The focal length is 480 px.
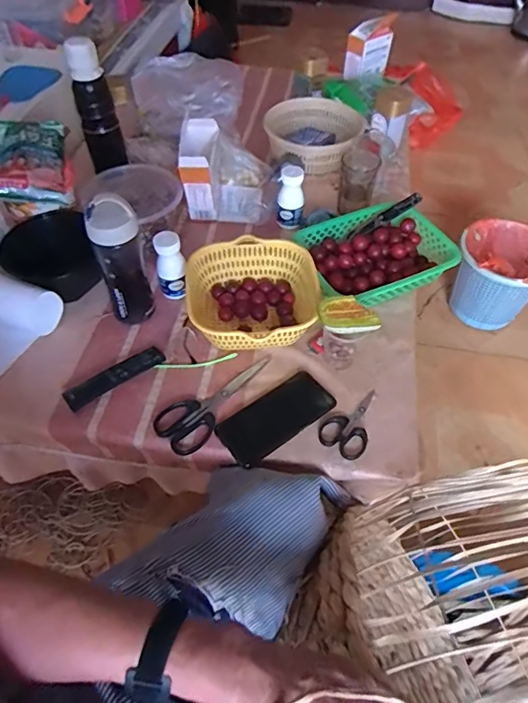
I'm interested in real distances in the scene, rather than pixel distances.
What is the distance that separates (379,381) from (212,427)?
0.830 ft

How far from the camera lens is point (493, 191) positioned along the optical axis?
164.3cm

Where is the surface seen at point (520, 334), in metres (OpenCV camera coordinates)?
(0.685, -0.044, 1.286)

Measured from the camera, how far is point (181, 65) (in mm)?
1075

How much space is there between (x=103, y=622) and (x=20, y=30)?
129.0 cm

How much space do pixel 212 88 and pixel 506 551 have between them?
105.0 centimetres

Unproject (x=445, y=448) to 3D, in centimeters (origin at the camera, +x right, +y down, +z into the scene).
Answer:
(42.9, 22.9, 113.5)

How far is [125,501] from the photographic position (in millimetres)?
1021

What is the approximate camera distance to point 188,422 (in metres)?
0.652

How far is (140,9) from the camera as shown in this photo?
156.1cm

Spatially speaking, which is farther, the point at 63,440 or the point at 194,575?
the point at 63,440

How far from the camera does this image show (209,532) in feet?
1.761

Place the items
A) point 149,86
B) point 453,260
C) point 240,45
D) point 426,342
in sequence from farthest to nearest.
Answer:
point 240,45, point 426,342, point 149,86, point 453,260

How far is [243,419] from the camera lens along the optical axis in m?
0.656

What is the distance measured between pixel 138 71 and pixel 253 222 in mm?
470

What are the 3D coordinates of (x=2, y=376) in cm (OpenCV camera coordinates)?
(-37.9, 3.6, 69.9)

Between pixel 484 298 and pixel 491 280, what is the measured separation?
5.6 cm

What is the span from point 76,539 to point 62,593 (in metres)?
0.643

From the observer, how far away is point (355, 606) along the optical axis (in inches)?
18.58

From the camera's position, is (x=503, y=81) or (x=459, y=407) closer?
(x=459, y=407)

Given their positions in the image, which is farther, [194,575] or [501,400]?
[501,400]

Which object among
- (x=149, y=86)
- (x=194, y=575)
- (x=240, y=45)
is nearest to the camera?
(x=194, y=575)

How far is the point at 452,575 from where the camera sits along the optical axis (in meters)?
0.815
